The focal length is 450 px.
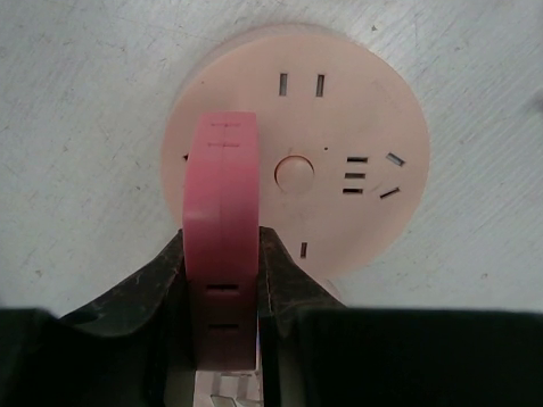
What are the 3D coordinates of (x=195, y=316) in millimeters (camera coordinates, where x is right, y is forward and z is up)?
(-13, 77, -20)

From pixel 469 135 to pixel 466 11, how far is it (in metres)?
0.051

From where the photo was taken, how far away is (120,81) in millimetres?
173

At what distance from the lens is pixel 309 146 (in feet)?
0.526

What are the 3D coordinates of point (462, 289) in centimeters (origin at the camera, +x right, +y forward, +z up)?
(9.7, 23.2, -4.3)

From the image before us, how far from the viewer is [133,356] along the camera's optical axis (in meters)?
0.045

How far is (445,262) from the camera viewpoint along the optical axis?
0.733 feet

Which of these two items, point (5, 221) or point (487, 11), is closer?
point (487, 11)

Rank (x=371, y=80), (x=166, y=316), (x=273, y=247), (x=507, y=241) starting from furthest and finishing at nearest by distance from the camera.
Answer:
(x=507, y=241) > (x=371, y=80) > (x=273, y=247) > (x=166, y=316)

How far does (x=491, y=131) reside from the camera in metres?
0.194

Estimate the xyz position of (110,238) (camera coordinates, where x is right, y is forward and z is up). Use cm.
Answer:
(-7.5, 20.5, -1.6)

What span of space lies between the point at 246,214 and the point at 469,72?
0.133m

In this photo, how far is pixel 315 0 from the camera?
165 mm

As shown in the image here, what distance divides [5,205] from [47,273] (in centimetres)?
3.9

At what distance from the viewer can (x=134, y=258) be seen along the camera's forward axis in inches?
8.31

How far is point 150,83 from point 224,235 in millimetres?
103

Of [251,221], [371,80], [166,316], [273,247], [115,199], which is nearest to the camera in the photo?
[166,316]

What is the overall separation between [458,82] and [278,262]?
123 millimetres

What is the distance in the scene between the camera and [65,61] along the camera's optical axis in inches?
6.64

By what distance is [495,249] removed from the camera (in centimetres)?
22.2

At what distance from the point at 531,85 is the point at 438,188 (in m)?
0.055

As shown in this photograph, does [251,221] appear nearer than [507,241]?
Yes
